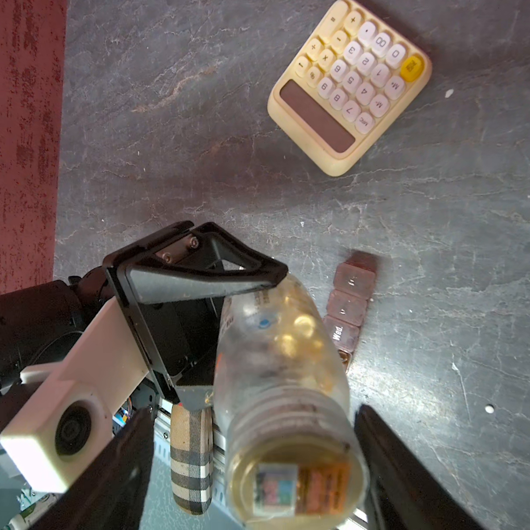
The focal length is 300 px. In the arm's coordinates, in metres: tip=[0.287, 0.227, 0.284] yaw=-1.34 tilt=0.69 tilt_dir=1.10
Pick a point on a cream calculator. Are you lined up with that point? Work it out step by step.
Cream calculator: pixel (357, 72)
Spot straight below the gripper: (245, 427)
Gap right in the picture ≈ -0.017 m (measured in the arm's xy plane; from this camera angle, the point appears right of the landing spot)
Gap up in the picture ≈ 0.217 m
Picture right, in the arm's axes = (cos(yaw), sin(yaw)) = (cos(-1.34), sin(-1.34)) = (0.229, -0.973)
Picture up, in the arm's axes = (-sin(yaw), cos(yaw)) = (0.973, 0.229)
Move = gap right · picture right + gap up · picture up = -0.017 · (0.229, -0.973) + 0.217 · (0.973, 0.229) = (0.207, 0.066) m
New position = tip + move = (0.287, 0.227) + (0.207, 0.066) = (0.494, 0.293) m
Distance to move = √(0.207² + 0.066²) = 0.217 m
Lined up (within 0.02 m)? 0.217 ≥ 0.02, so no
